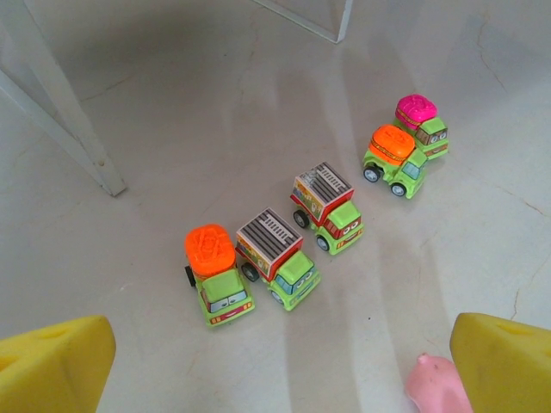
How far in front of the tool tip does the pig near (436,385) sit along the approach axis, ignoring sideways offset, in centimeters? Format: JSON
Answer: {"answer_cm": 4.0}
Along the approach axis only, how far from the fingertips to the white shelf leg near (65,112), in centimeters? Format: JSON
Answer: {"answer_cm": 11.0}
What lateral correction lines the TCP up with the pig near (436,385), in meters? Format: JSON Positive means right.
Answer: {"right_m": 0.076}
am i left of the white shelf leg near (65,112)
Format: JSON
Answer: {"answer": false}
